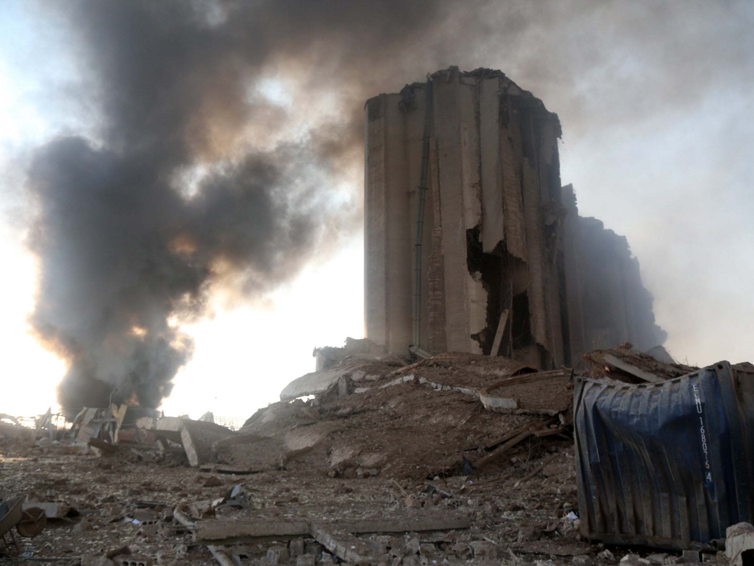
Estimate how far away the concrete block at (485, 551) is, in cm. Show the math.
Opposite edges: (472, 549), (496, 549)
Real size: about 18.3 cm
Apparent size = 496 - 472 = 24 px
Focal length: about 560 px
Distance from the camera = focal length * real size / apparent size = 560 * 18.3 / 24 = 427.0 cm
